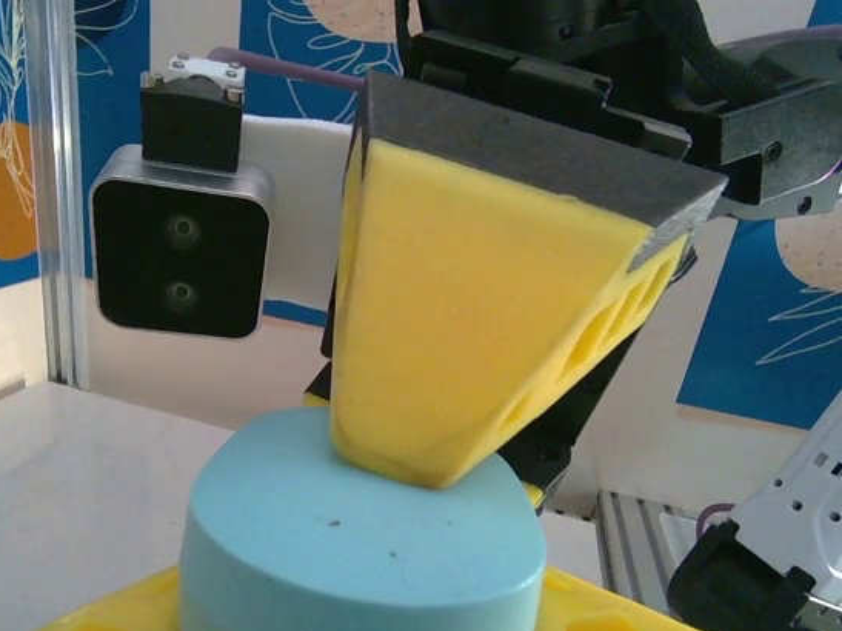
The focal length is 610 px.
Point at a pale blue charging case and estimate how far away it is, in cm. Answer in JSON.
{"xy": [360, 607], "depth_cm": 5.6}
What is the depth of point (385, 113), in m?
0.08
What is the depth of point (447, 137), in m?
0.07
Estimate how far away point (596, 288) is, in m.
0.06
